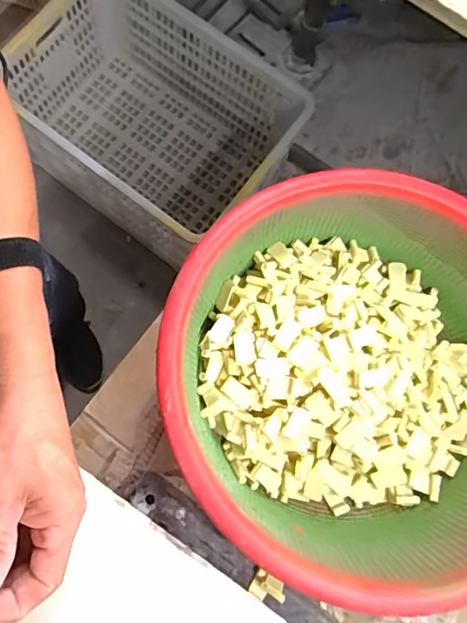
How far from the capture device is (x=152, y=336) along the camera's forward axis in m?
0.647

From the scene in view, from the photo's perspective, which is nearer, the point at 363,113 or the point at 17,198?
the point at 17,198

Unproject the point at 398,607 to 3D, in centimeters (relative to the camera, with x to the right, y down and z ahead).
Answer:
(14.4, 26.3, 47.4)

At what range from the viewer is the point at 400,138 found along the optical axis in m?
1.362

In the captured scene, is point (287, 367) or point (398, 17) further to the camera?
point (398, 17)

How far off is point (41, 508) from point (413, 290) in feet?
1.772

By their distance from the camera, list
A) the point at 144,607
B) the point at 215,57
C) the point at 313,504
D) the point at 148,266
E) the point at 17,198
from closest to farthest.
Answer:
the point at 17,198
the point at 144,607
the point at 313,504
the point at 215,57
the point at 148,266

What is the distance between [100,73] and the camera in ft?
4.240

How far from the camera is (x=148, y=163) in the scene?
4.143 feet

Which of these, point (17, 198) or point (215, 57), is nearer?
point (17, 198)

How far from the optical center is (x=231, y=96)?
3.876 feet

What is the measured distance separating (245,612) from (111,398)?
0.329 m

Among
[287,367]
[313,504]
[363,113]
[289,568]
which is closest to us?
[289,568]

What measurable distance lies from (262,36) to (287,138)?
0.512 metres

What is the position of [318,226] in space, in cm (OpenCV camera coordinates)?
(10.5, -10.9, 63.3)

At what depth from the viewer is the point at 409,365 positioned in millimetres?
625

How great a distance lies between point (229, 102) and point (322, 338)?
84.8 cm

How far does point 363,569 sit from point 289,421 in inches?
6.02

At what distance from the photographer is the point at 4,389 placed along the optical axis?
0.284 m

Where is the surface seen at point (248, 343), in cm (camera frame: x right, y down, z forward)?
(1.4, 3.5, 57.3)

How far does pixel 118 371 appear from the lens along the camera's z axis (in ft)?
2.087

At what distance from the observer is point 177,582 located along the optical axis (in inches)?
14.26

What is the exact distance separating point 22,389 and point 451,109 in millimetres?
1320
